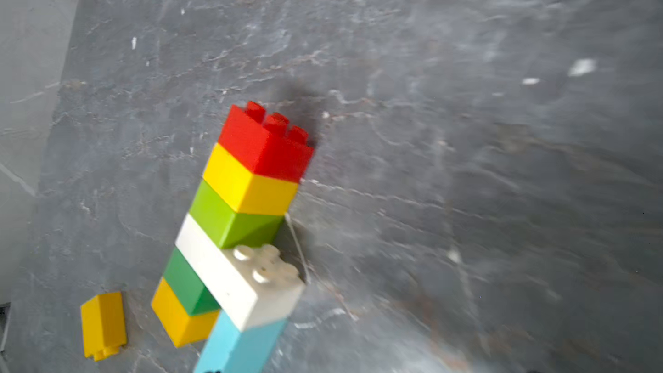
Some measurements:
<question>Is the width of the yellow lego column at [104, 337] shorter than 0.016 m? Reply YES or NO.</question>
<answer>NO</answer>
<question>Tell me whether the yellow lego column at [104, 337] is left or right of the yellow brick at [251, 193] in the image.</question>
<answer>left</answer>
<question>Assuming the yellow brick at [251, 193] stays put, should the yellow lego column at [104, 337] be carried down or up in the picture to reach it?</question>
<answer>up</answer>
